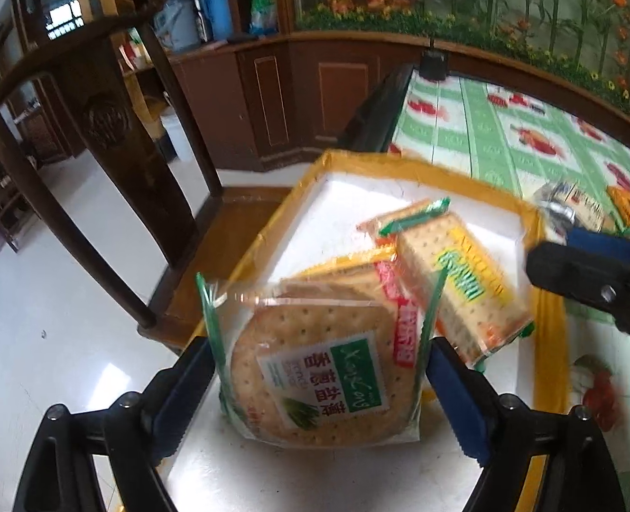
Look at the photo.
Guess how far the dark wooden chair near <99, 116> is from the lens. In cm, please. It's roughly 33.1 cm from the lens.
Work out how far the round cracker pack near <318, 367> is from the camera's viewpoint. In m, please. Estimated at 0.099 m.
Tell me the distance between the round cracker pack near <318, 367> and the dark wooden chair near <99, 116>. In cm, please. 49.2 cm
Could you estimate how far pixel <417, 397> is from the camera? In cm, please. It's roughly 9.9 cm from the lens.
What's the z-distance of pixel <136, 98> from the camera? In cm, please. 138.3 cm, roughly.
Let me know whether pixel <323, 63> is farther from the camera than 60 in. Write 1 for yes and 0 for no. 0
